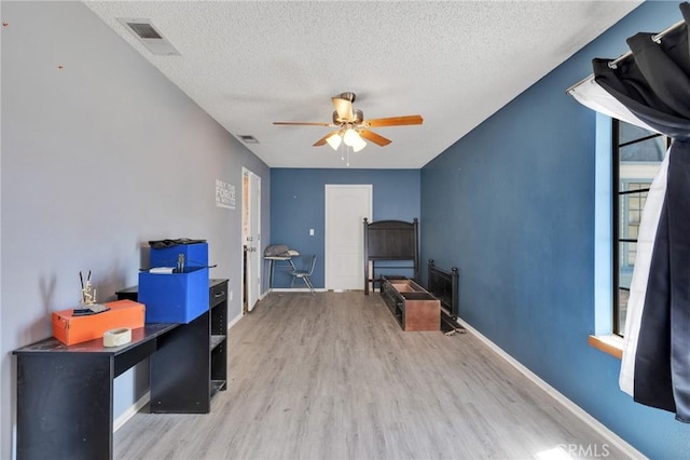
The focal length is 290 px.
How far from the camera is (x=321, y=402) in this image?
6.66 ft

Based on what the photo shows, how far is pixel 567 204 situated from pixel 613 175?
0.96 ft

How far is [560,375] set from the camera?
79.9 inches

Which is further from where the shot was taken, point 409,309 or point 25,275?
point 409,309

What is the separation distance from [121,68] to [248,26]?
2.83 ft

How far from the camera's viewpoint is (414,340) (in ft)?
10.3

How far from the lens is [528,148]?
238 centimetres

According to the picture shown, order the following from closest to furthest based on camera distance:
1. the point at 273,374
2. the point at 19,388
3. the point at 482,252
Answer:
the point at 19,388 → the point at 273,374 → the point at 482,252

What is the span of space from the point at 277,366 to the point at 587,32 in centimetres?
324

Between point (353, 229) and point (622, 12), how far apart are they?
4421mm

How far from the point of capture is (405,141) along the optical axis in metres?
3.87

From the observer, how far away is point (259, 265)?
15.8 feet

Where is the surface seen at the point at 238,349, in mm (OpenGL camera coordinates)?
(-1078, -1209, -2902)

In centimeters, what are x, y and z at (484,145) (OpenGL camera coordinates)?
(152, 92, -311)

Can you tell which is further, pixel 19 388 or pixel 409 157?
pixel 409 157

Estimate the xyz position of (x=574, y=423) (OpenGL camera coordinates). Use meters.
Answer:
(1.44, -1.21, -1.79)

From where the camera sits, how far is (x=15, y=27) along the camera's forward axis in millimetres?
1211

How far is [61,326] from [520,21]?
2.77 m

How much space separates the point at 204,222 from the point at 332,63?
74.8 inches

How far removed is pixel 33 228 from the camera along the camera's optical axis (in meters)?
1.28

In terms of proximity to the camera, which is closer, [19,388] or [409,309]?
[19,388]

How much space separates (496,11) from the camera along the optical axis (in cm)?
152

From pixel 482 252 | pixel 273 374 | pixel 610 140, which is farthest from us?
pixel 482 252
